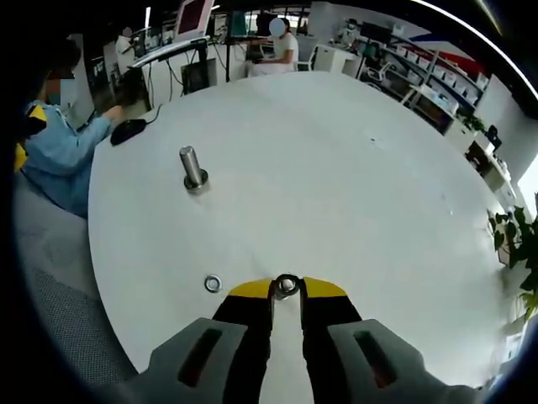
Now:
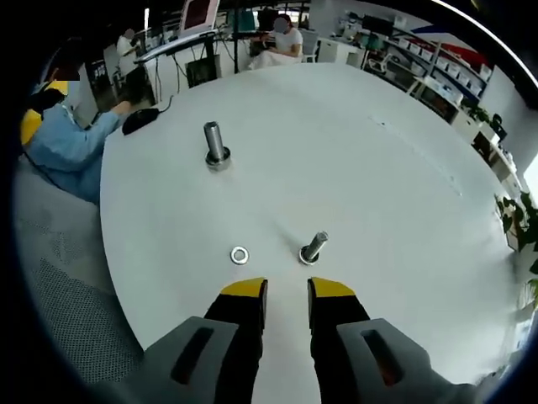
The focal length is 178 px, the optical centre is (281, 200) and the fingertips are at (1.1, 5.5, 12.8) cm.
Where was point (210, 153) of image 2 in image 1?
[188, 177]
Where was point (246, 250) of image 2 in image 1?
[220, 279]
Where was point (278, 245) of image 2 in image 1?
[253, 274]
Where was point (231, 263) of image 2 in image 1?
[205, 290]
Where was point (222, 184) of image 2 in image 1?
[200, 209]
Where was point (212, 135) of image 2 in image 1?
[188, 161]
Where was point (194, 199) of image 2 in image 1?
[173, 223]
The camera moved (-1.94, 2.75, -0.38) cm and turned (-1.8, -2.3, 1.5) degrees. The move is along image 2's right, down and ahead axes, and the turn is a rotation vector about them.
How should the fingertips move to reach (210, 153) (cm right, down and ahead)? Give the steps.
In image 1: (188, 177)
Lens distortion: too large to triangulate
Depth ≈ 22.0 cm
Right of the camera ≈ -9.5 cm
Down from the camera ≈ -6.3 cm
From the fingertips = (right, down, depth) - fingertips = (-9.5, -6.3, 22.0) - (1.1, 5.5, 12.8) = (-10.6, -11.8, 9.2) cm
If I closed now, would that point be between the fingertips? no
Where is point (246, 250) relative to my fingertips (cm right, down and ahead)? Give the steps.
In image 1: (220, 279)
Lens distortion: too large to triangulate
Depth ≈ 17.5 cm
Right of the camera ≈ -3.6 cm
Down from the camera ≈ 5.1 cm
From the fingertips = (right, down, depth) - fingertips = (-3.6, 5.1, 17.5) - (1.1, 5.5, 12.8) = (-4.7, -0.4, 4.7) cm
If I closed now, would that point be between the fingertips? no
